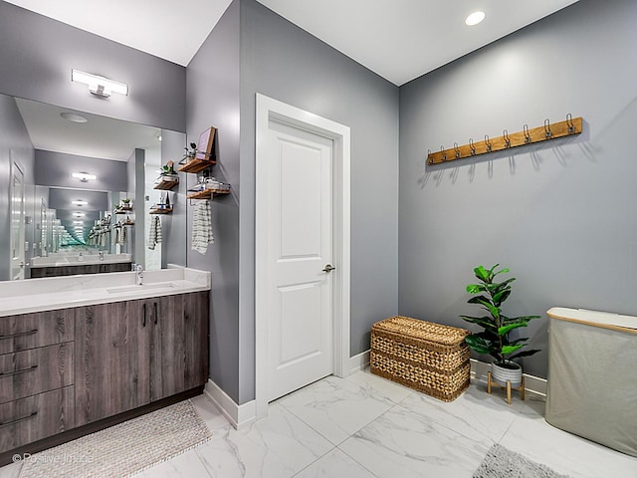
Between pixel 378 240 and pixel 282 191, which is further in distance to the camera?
pixel 378 240

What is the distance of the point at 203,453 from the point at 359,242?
1.92m

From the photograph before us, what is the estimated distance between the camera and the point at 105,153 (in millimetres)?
2393

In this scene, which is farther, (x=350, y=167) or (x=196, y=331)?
(x=350, y=167)

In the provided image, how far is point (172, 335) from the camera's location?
213 centimetres

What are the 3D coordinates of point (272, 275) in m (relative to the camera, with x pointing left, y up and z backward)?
(0.35, -0.27, -2.23)

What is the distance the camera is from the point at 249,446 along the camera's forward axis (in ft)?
5.71

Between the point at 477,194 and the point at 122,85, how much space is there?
3.08 meters

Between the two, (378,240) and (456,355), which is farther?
(378,240)

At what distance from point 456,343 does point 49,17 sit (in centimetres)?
379

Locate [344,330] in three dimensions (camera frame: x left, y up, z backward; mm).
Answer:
(-234, -808, -2615)

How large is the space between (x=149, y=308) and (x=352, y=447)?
1.59 meters

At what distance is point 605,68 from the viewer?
6.48ft

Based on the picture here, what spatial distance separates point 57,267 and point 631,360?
12.2 feet

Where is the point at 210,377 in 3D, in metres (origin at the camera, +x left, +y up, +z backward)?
(0.84, -1.08, -2.29)

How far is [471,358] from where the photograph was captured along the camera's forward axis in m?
2.62

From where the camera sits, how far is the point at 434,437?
5.91 feet

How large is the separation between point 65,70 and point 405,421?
3477 millimetres

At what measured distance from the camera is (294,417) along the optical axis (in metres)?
2.03

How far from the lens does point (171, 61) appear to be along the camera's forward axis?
8.69ft

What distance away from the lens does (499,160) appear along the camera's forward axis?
2457 mm
